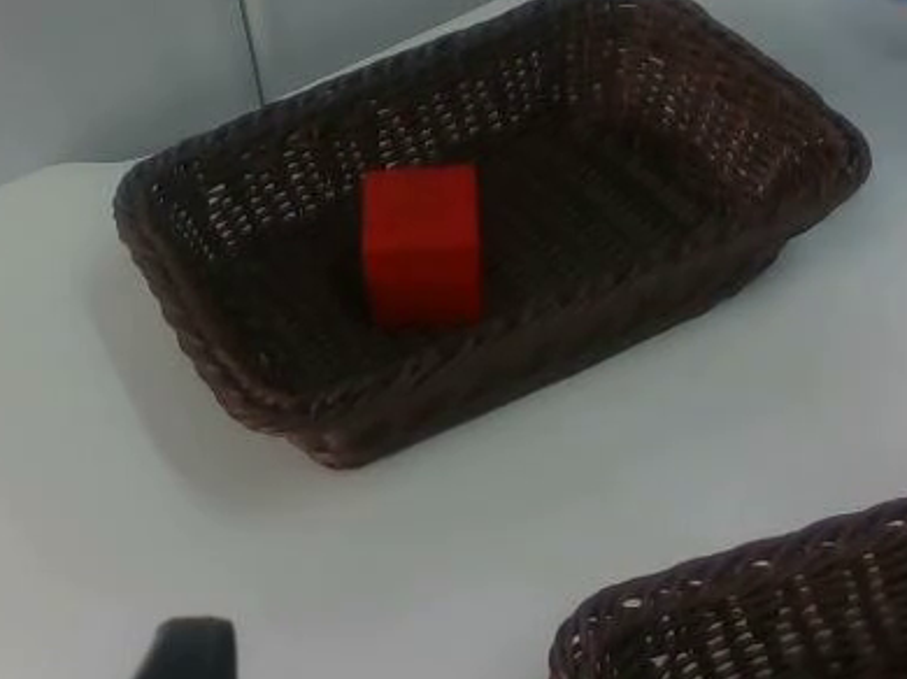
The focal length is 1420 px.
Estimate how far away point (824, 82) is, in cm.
73.3
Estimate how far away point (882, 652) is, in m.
0.492
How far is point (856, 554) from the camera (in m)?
0.477
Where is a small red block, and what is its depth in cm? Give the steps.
Position in the image: (422, 236)
Opposite edges: (417, 167), (425, 323)
Size in pixels = √((425 − 417)² + (323 − 167)²) = 156 px
True size ≈ 6.8 cm
Depth = focal length × true size / size in pixels = 1420 × 6.8 / 156 = 61.9 cm
